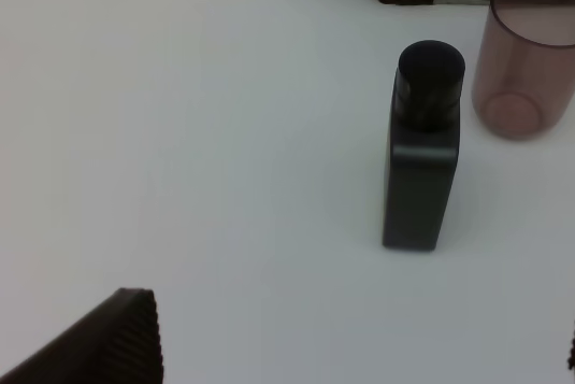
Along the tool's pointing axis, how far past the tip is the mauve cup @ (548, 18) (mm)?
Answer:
295 millimeters
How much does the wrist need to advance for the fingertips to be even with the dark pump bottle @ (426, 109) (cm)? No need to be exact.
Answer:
18 centimeters
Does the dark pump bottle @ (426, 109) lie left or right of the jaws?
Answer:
right
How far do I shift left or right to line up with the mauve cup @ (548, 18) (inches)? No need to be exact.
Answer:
5 inches to the right
